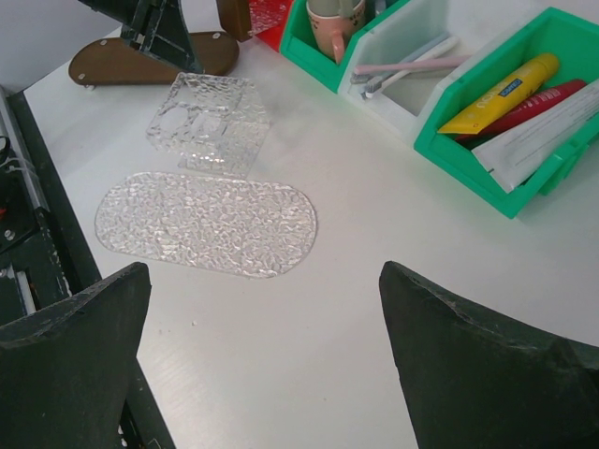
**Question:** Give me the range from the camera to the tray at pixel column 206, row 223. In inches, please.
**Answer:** 18.6 inches

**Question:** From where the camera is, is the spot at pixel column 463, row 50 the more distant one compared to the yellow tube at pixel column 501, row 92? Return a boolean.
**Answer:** true

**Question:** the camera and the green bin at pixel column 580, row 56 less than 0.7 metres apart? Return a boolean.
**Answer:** true

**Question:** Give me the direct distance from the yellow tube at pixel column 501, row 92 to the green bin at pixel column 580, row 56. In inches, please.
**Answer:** 3.5 inches

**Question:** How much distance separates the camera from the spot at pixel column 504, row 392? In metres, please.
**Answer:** 0.075 metres

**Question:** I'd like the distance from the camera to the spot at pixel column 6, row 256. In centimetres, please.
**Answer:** 50.5 centimetres

